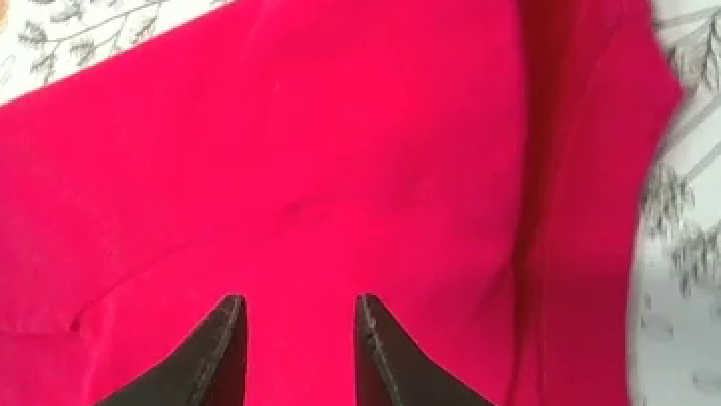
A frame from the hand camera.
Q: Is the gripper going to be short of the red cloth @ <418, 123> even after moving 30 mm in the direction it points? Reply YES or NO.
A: YES.
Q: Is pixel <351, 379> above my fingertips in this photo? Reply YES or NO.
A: NO.
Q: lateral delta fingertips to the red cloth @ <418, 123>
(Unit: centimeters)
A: 3.1 cm right.
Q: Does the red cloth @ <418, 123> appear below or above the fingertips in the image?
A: Above.
